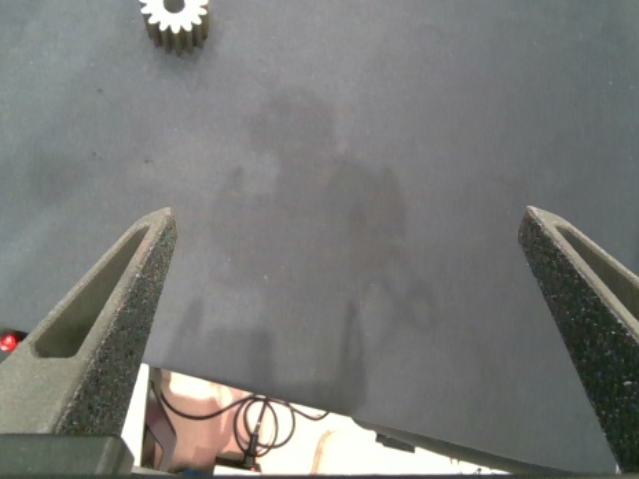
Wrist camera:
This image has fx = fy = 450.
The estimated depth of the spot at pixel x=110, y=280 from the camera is 0.096 meters.
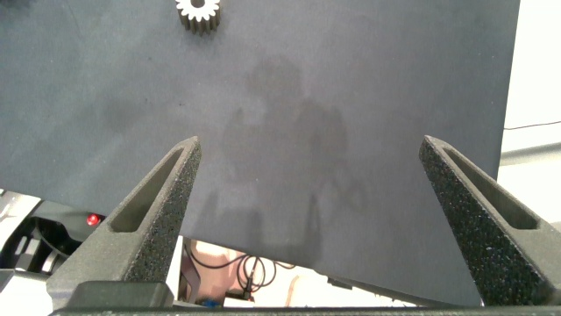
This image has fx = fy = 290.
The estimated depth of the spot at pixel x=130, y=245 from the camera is 0.073 meters.
